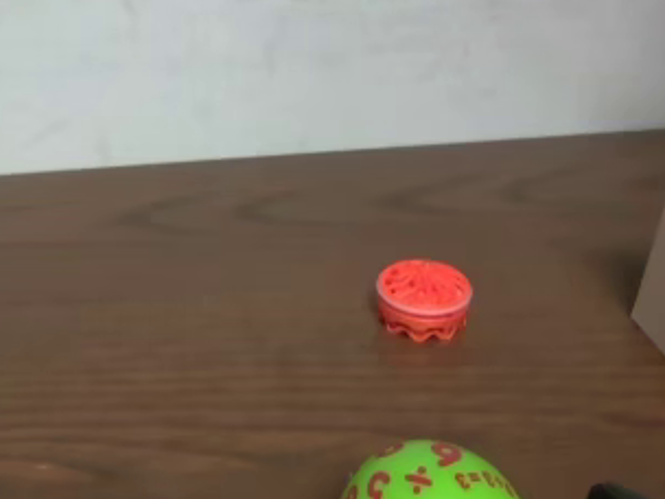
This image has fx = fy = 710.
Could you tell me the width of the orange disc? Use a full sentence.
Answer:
The estimated width of the orange disc is 48 millimetres.
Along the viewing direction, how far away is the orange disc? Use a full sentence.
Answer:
The orange disc appears at a camera distance of 391 millimetres.
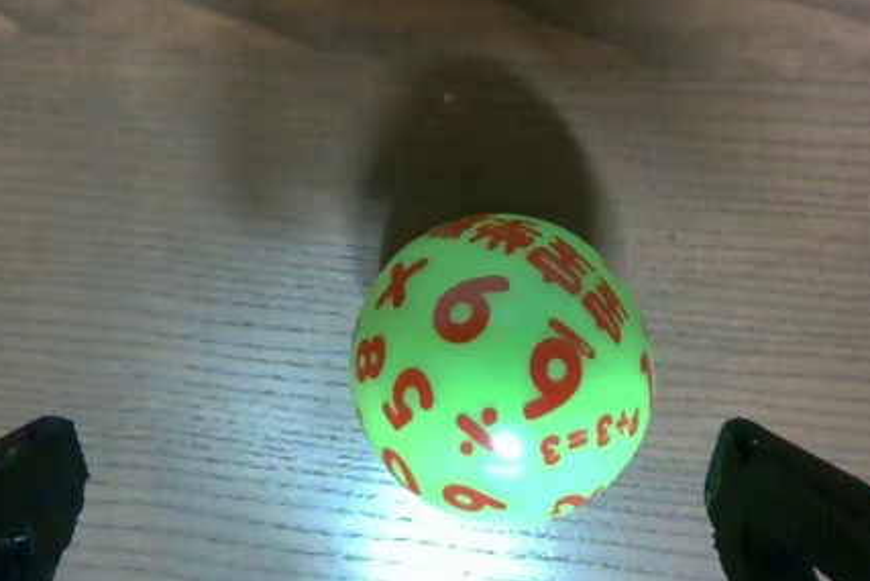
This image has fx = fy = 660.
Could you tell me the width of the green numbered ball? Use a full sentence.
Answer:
The estimated width of the green numbered ball is 60 millimetres.
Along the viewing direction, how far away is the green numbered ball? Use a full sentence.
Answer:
The green numbered ball appears at a camera distance of 118 millimetres.
